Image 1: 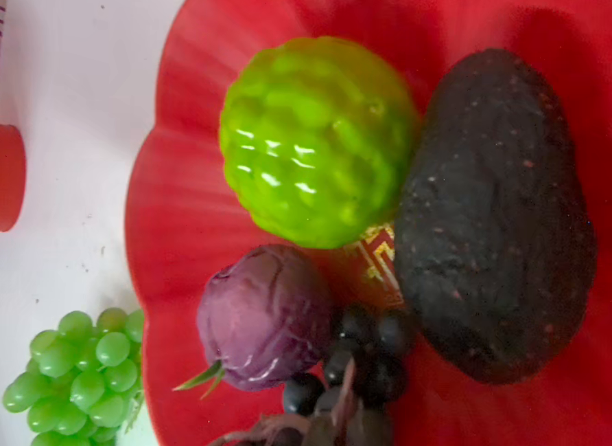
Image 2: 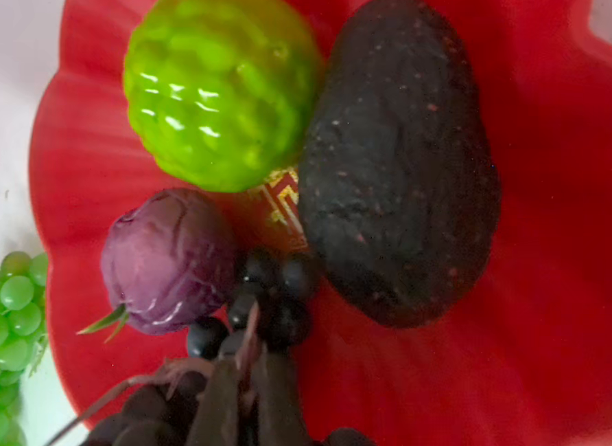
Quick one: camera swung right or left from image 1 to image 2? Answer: right
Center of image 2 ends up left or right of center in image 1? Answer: right
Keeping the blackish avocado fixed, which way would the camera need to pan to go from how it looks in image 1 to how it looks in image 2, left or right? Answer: right
